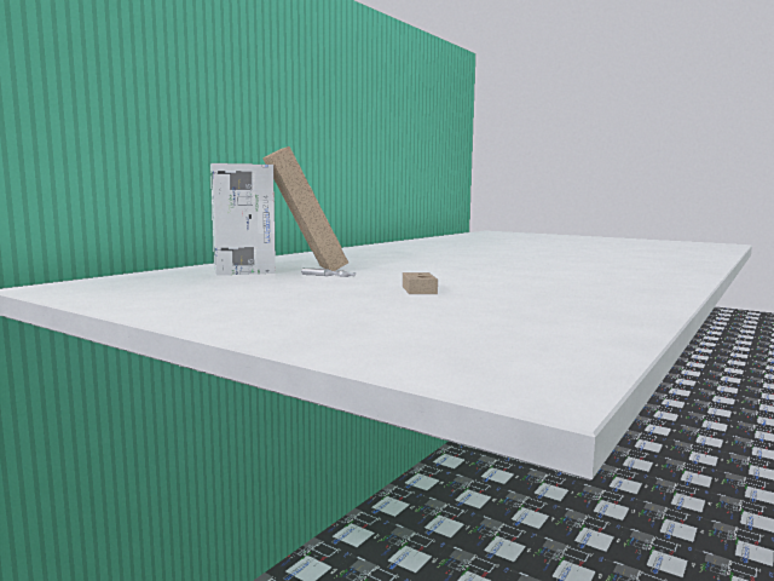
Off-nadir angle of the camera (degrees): 80
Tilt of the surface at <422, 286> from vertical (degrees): 0
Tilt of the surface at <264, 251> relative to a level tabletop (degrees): 90
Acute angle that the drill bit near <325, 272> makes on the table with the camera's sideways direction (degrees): 19
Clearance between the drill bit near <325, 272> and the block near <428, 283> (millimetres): 102
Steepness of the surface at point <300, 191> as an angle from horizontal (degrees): 90
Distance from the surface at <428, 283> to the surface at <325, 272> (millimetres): 213
